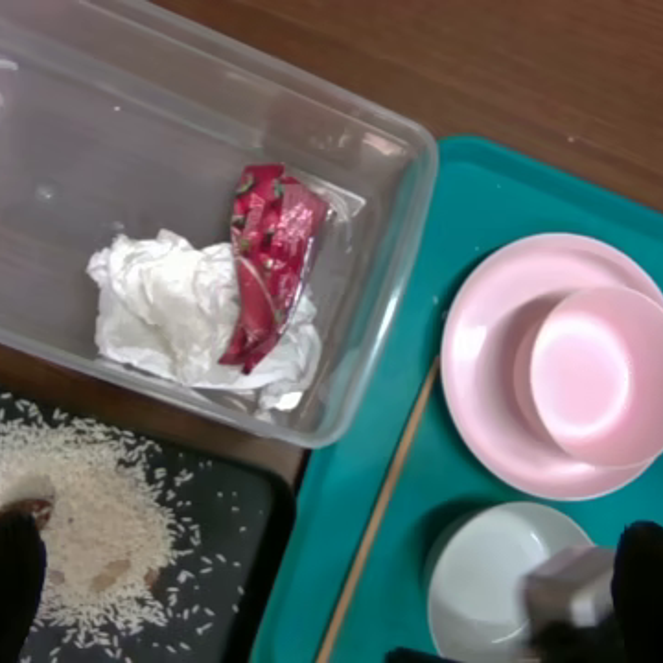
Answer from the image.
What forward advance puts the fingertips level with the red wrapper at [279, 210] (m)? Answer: Looks like 0.294 m.
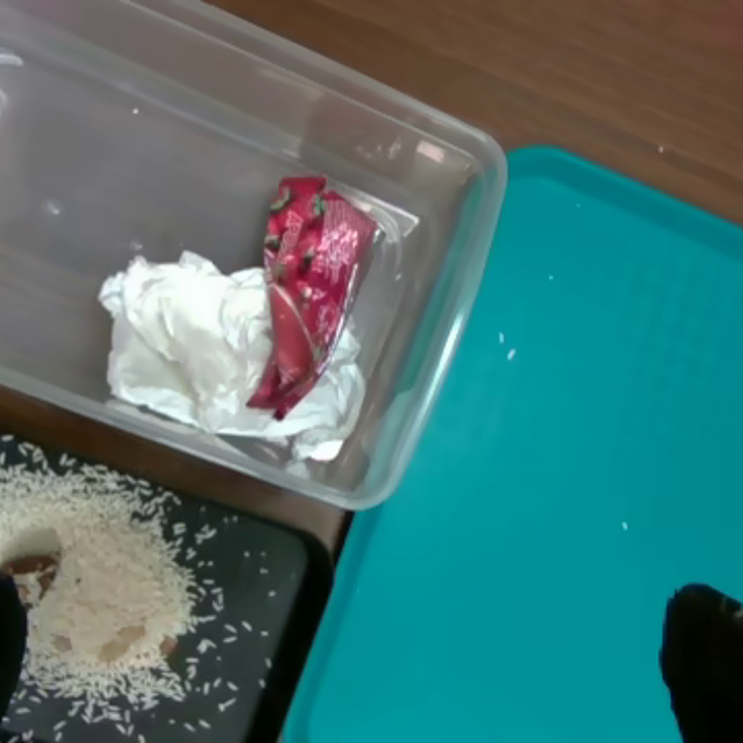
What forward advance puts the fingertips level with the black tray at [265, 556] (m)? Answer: Looks like 0.227 m.
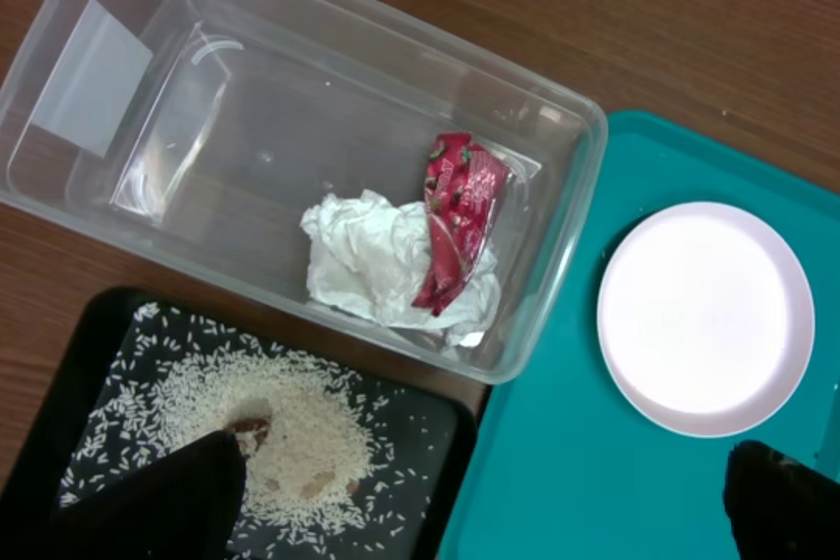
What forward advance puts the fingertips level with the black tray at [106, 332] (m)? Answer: Looks like 0.229 m.
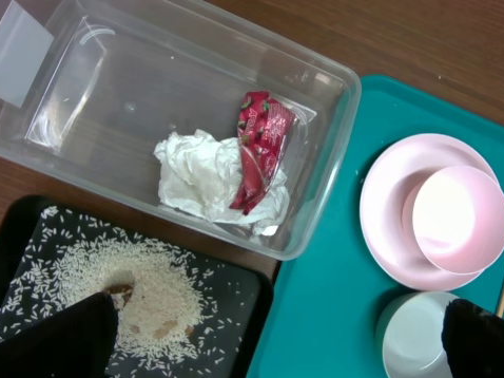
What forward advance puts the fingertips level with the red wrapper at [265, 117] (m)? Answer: Looks like 0.286 m.
